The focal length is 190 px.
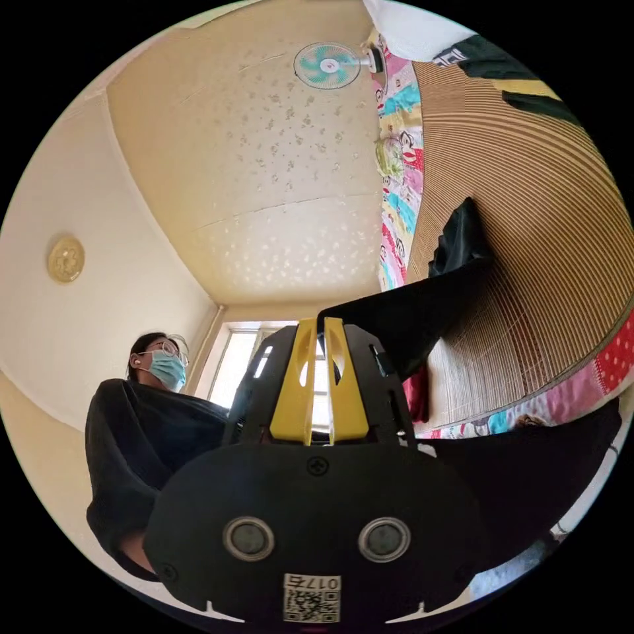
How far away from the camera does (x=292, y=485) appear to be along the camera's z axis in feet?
0.13

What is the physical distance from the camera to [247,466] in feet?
0.14

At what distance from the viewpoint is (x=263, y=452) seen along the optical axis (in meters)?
0.05

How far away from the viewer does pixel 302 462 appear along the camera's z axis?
0.150 ft

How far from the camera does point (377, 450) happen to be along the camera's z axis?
4.8 centimetres

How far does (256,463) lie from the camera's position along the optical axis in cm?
4.5

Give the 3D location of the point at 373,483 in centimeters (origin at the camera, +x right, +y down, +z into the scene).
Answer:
(1.7, 4.5, 4.0)

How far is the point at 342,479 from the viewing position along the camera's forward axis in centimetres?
4.1

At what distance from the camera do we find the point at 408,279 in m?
1.36

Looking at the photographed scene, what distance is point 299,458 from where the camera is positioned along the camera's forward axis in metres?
0.05
